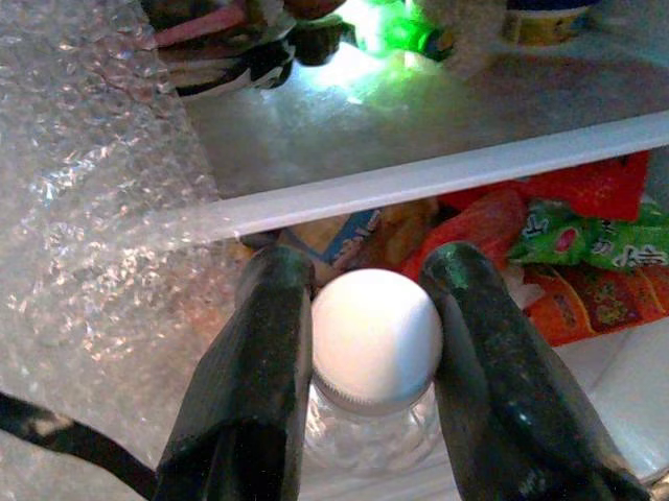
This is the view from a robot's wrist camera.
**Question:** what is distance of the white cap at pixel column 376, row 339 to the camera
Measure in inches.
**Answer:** 3.1 inches

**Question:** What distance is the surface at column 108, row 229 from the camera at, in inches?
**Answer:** 6.5 inches

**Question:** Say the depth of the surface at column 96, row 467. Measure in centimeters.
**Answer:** 15.1 centimeters

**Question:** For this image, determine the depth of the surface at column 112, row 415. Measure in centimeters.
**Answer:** 16.7 centimeters

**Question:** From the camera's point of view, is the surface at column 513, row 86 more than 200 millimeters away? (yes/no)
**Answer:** Yes

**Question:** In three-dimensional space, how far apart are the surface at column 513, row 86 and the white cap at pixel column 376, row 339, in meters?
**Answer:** 0.391 meters

